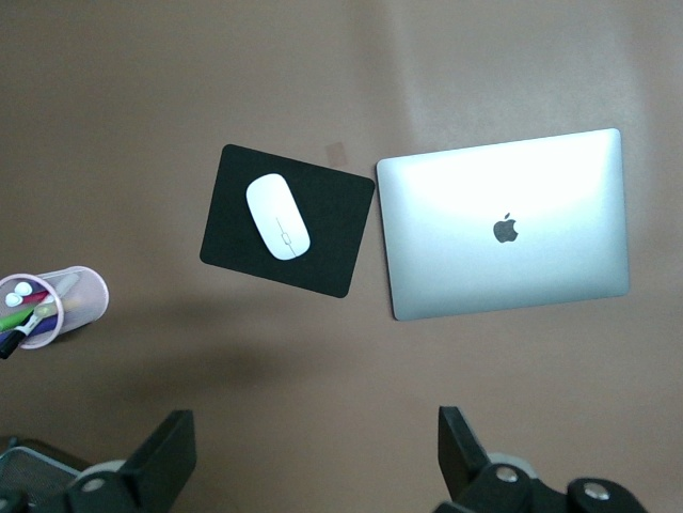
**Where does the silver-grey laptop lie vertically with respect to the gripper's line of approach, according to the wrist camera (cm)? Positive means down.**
-7.6

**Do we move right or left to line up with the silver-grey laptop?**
right

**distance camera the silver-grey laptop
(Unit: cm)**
52.4

